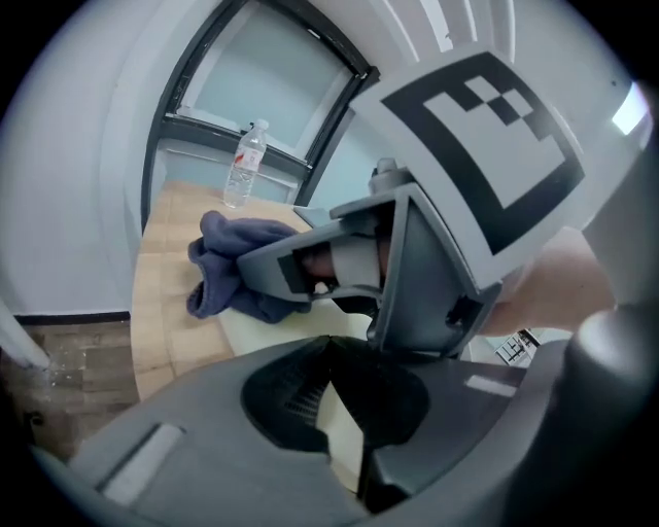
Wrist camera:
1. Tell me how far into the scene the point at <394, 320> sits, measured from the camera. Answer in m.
About 0.066 m
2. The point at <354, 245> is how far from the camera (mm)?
About 76 mm
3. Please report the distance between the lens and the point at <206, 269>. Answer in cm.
About 10.8 cm
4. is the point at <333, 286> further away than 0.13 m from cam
No
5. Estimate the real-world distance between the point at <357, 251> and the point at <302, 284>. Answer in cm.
About 3.8 cm
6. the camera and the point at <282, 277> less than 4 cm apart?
No
